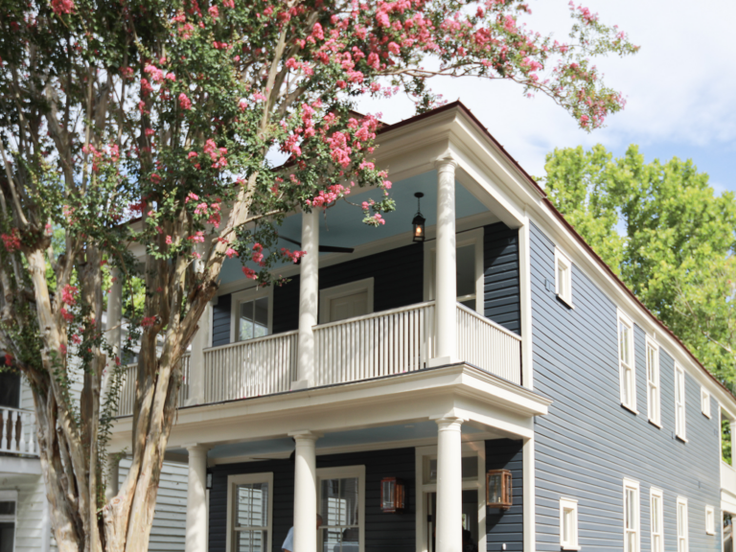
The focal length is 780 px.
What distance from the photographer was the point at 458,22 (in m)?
11.2

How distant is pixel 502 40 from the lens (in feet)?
37.3

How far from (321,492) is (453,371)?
530 cm

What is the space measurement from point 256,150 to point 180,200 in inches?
38.4

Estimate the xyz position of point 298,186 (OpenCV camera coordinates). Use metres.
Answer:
(-0.78, -1.00, 8.63)

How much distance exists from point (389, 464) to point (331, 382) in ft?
9.47

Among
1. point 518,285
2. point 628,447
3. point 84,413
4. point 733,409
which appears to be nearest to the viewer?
point 84,413

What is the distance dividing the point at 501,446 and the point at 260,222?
455 centimetres

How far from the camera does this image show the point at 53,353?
836 cm

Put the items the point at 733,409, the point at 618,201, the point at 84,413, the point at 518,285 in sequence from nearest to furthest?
1. the point at 84,413
2. the point at 518,285
3. the point at 733,409
4. the point at 618,201

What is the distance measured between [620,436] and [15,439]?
12.0 m

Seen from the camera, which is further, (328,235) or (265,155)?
(328,235)

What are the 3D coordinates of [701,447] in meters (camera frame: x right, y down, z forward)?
(8.87, 4.57, 20.70)

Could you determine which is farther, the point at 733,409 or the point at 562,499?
the point at 733,409

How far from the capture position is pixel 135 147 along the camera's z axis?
9336 millimetres

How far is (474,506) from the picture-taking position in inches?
566

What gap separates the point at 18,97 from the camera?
901cm

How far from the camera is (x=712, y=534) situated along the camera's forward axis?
20.3 meters

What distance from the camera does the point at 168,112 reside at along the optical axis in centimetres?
874

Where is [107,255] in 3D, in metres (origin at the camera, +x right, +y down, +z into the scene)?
(-3.05, -0.24, 9.09)

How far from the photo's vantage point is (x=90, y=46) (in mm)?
8664

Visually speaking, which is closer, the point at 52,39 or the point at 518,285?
the point at 52,39

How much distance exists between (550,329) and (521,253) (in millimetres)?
1385
